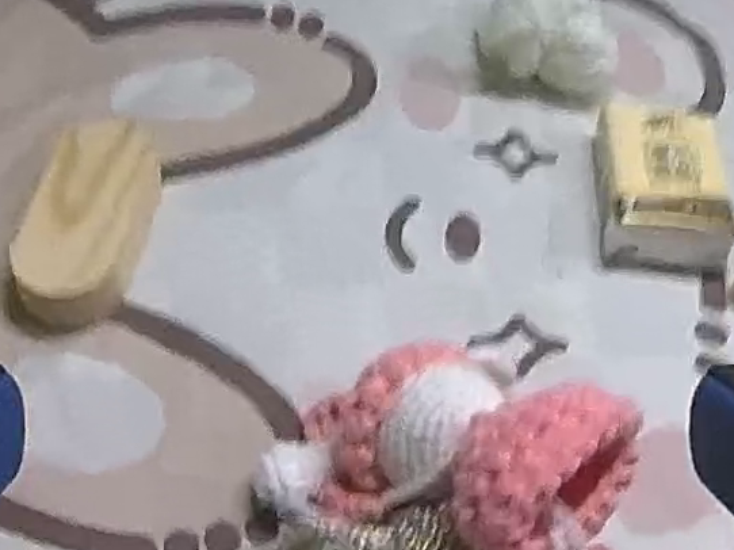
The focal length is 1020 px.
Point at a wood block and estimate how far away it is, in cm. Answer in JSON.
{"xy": [76, 248], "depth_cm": 36.5}
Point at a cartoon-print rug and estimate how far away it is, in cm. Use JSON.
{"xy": [355, 205], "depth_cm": 41.3}
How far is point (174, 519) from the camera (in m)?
0.314
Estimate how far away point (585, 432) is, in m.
0.257
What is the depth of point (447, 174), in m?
0.430
